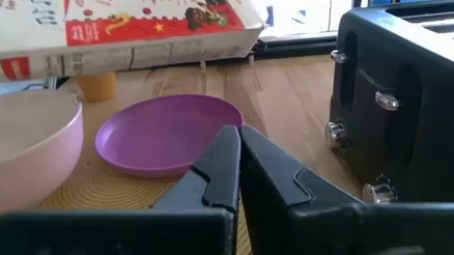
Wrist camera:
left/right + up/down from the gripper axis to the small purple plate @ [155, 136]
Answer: 8.3cm left / 17.9cm down.
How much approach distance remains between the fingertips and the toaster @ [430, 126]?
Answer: 10.3cm.
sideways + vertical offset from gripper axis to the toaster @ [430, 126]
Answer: 13.9cm right / 5.1cm down.
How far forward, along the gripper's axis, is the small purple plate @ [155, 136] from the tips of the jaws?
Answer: 31.6cm.
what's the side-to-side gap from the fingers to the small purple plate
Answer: 8.3cm left.
